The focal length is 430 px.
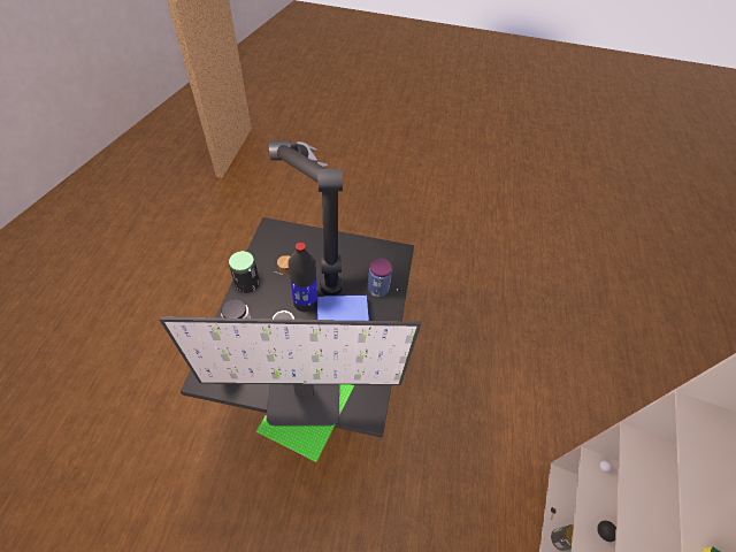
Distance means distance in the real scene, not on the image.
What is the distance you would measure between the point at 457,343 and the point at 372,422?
1.134 m

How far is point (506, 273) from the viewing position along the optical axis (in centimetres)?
265.4

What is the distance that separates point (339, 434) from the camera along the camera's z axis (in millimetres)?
2013

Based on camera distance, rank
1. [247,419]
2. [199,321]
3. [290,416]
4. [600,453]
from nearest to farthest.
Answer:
[199,321]
[290,416]
[600,453]
[247,419]

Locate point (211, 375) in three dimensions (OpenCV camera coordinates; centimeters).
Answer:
(-43.1, 27.3, 117.7)

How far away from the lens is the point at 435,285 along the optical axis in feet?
8.400

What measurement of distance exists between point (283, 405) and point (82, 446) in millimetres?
1226

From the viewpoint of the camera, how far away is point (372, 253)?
1709mm

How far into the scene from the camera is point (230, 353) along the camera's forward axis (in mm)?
1073

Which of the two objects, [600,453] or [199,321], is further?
[600,453]

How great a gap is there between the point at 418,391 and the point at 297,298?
99.1 cm

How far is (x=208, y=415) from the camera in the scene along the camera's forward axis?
202.3 cm

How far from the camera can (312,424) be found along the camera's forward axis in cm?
128.8

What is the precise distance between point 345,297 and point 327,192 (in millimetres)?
442

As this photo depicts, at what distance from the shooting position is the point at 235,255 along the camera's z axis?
147.9 cm

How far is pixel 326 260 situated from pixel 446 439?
1.138m

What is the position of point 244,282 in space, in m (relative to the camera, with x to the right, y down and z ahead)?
(-0.433, 0.022, 1.500)

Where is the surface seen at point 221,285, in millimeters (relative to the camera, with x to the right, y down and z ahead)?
(-841, 56, 2460)

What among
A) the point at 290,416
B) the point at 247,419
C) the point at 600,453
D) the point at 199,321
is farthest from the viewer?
the point at 247,419

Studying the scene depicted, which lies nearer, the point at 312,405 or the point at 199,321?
the point at 199,321

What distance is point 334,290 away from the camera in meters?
1.550

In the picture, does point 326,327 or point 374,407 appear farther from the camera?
point 374,407

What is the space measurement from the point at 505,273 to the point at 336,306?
1.500m
